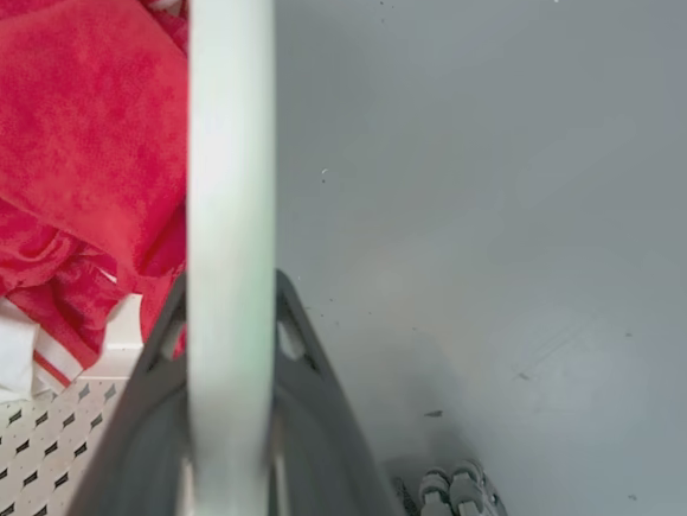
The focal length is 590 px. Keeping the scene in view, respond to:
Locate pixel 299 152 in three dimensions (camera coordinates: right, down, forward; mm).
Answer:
(-35, -82, 456)

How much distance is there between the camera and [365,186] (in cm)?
46.5

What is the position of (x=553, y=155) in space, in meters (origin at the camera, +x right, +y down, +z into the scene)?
(0.146, -0.073, 0.454)

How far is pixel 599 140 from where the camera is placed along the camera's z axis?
1.479ft

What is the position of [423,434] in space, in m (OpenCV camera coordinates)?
(0.063, 0.146, 0.512)

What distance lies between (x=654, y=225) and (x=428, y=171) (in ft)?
0.533

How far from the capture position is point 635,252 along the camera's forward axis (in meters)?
0.474

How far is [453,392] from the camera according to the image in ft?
1.655

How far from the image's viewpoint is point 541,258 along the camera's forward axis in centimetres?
47.6

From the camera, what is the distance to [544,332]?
49.3cm

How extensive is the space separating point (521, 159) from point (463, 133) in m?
0.045

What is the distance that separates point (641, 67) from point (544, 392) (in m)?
0.248

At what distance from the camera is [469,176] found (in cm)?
46.0

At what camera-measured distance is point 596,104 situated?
0.444 meters

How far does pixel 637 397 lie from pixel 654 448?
0.048 metres

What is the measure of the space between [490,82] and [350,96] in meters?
0.098

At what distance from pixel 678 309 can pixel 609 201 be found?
99mm

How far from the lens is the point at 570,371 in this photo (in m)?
0.502
